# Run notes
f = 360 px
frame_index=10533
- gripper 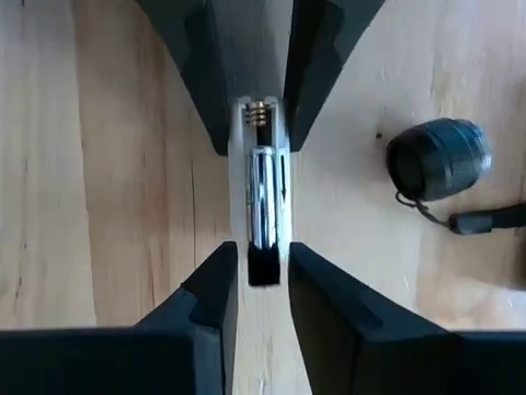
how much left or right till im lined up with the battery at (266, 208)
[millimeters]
Left by 1 millimetre
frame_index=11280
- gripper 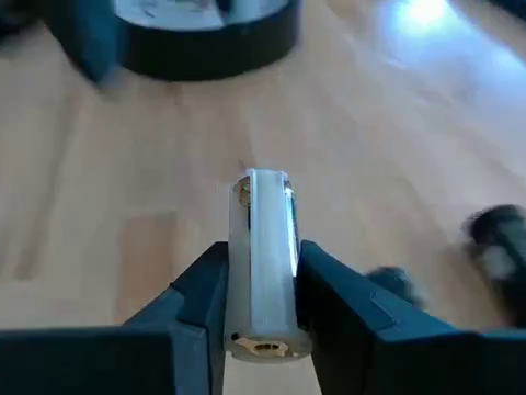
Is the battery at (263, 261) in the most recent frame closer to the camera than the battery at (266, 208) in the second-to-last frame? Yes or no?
Yes
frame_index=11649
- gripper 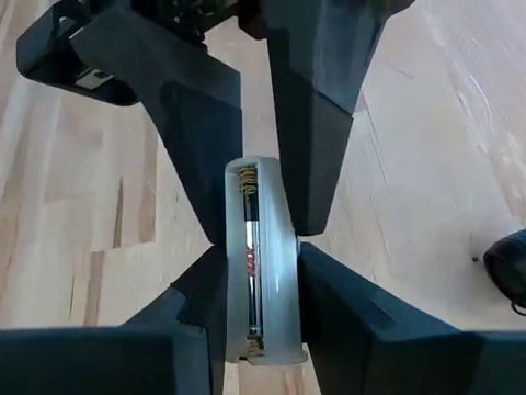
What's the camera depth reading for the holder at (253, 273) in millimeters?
Around 87 millimetres
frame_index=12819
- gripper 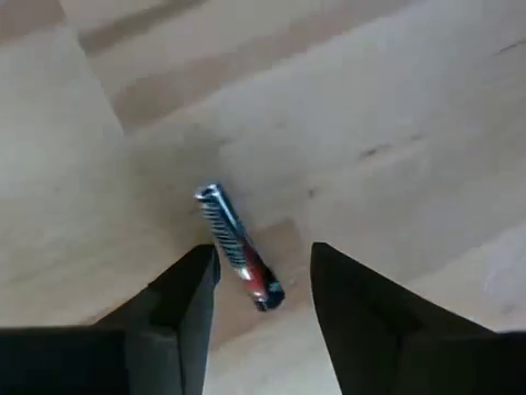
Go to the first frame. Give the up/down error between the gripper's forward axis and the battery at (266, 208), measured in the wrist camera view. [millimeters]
Up by 14 millimetres
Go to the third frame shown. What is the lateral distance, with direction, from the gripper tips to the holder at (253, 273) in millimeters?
Left by 6 millimetres
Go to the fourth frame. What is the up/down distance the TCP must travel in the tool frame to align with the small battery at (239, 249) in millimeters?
Up by 4 millimetres
